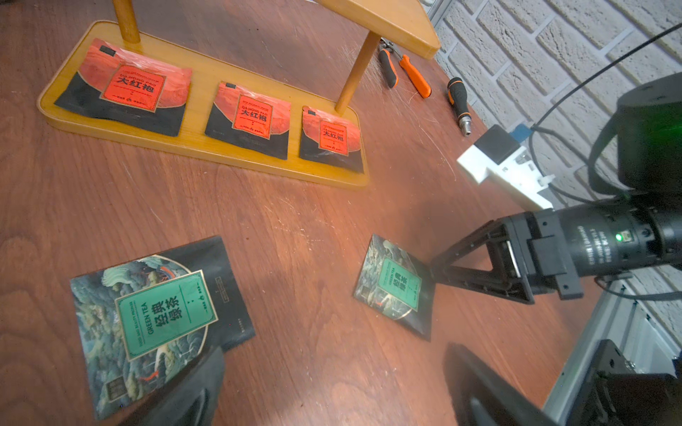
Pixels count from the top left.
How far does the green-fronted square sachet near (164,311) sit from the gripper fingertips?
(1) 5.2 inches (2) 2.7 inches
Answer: 1
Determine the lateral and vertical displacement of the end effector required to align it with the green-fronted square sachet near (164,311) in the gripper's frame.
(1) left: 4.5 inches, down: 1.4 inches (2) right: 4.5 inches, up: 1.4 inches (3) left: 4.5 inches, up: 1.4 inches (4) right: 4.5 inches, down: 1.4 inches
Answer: 1
